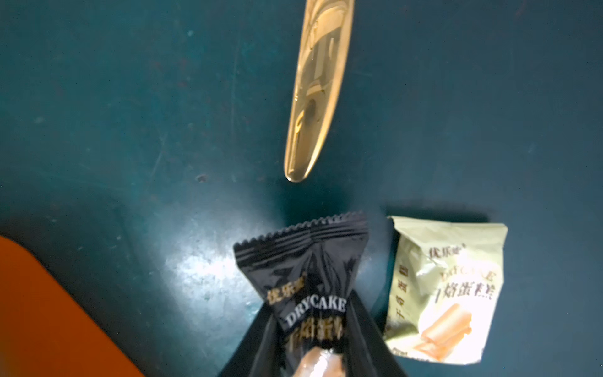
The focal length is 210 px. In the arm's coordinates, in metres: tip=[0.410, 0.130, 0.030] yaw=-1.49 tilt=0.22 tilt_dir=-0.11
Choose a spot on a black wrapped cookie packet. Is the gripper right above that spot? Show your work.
Black wrapped cookie packet: at (303, 271)
Spot straight below the gripper: (314, 308)
Offset right in the image ≈ -0.005 m
Offset up in the image ≈ 0.025 m
Image right, in the arm's axes = (cos(yaw), sin(yaw)) = (cos(-1.49), sin(-1.49)) = (0.081, -0.997)
Image up, in the arm's axes = (-sin(yaw), cos(yaw)) = (0.997, 0.081)
Move = offset right × image right + offset up × image up = -0.005 × (0.081, -0.997) + 0.025 × (0.997, 0.081) = (0.025, 0.007) m
Target = tip + move = (0.410, 0.130) + (0.025, 0.007) = (0.435, 0.137) m
Distance to move = √(0.025² + 0.007²) = 0.026 m
Lined up (within 0.02 m)? 0.026 ≥ 0.02, so no
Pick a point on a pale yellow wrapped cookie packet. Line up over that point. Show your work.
Pale yellow wrapped cookie packet: at (447, 293)
Spot straight below the gripper: (314, 308)
Offset right in the image ≈ 0.061 m
Offset up in the image ≈ 0.005 m
Image right, in the arm's axes = (cos(yaw), sin(yaw)) = (cos(-1.49), sin(-1.49)) = (0.081, -0.997)
Image up, in the arm's axes = (-sin(yaw), cos(yaw)) = (0.997, 0.081)
Move = offset right × image right + offset up × image up = 0.061 × (0.081, -0.997) + 0.005 × (0.997, 0.081) = (0.010, -0.060) m
Target = tip + move = (0.410, 0.130) + (0.010, -0.060) = (0.420, 0.070) m
Distance to move = √(0.010² + (-0.060)²) = 0.061 m
Lined up before the move (within 0.02 m)? 0.061 ≥ 0.02, so no
